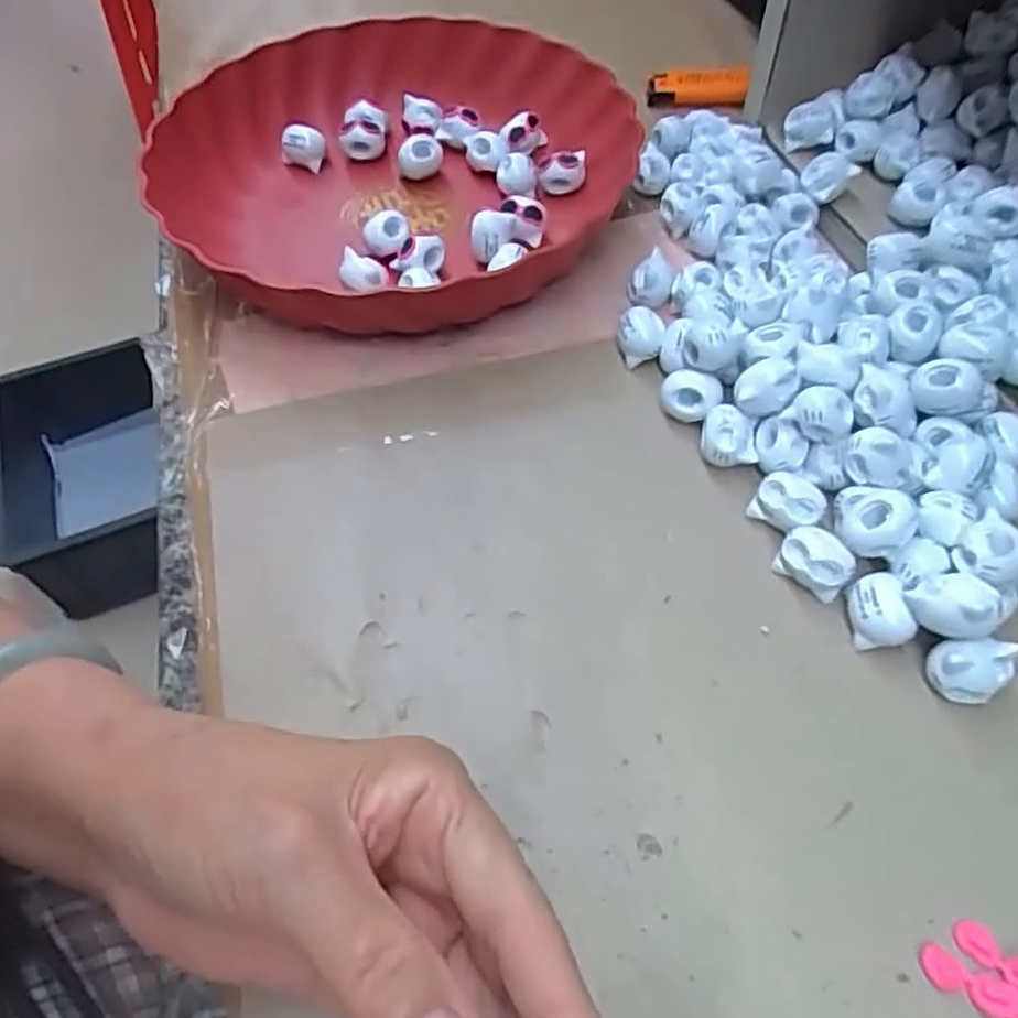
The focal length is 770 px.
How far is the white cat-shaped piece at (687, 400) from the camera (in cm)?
33.1
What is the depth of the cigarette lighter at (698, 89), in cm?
48.0
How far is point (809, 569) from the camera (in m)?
0.274
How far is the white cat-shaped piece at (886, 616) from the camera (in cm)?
27.1
